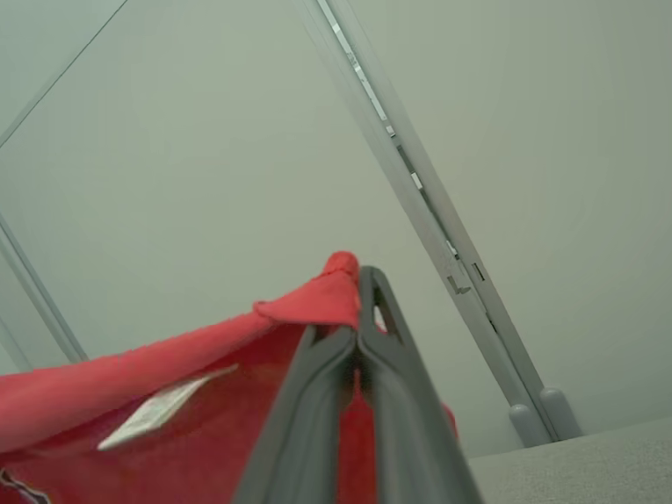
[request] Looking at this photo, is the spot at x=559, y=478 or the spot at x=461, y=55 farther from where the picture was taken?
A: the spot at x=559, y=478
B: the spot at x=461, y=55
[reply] B
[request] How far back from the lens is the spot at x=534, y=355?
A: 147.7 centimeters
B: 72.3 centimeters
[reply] B
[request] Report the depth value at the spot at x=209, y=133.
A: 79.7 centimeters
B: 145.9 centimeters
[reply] A
